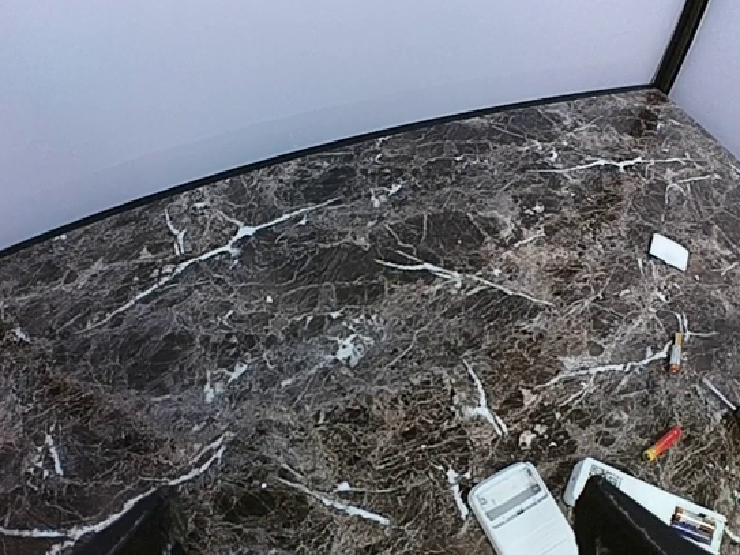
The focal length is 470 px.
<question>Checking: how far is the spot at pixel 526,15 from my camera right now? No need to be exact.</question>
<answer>roughly 0.52m</answer>
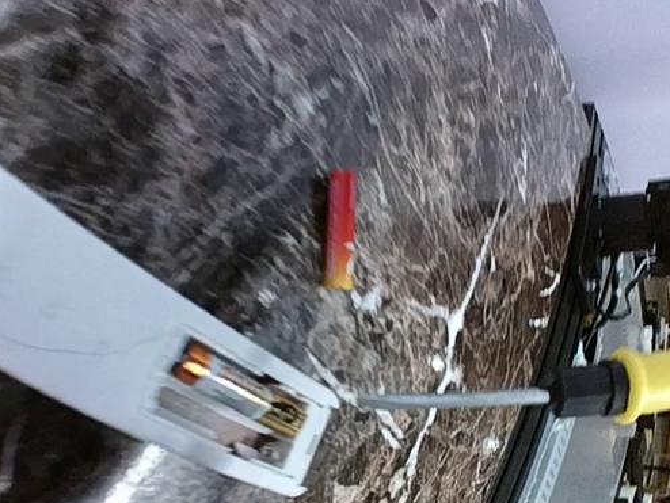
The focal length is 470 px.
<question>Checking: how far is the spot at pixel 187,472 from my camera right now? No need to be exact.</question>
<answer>roughly 0.12m</answer>
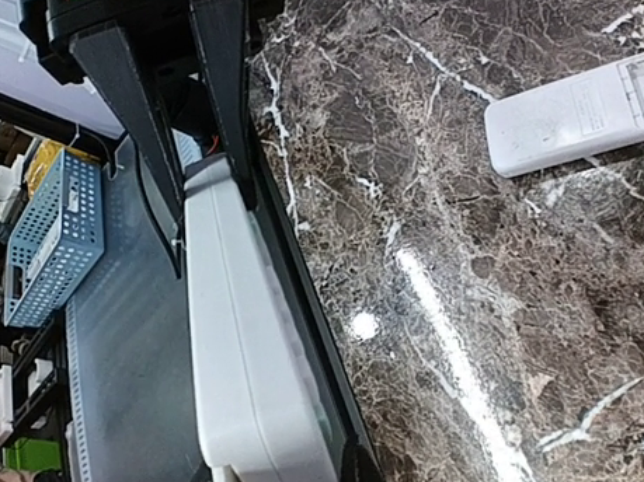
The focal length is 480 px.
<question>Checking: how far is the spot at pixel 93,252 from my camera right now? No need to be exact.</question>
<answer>roughly 0.67m</answer>
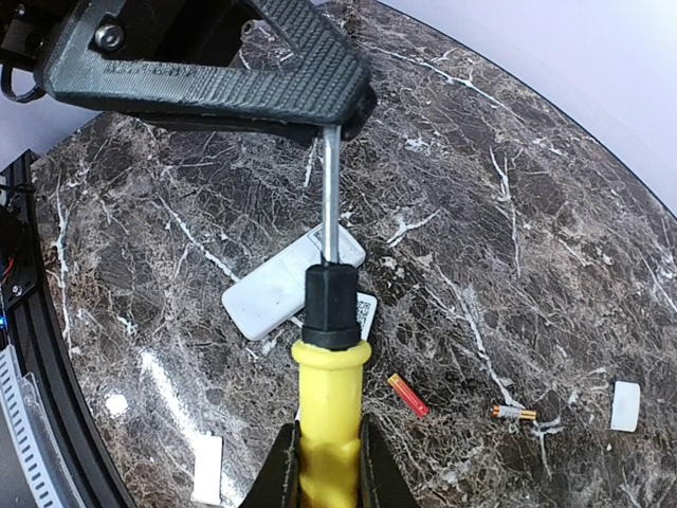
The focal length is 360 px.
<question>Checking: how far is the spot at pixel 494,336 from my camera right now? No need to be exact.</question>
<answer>roughly 0.30m</answer>
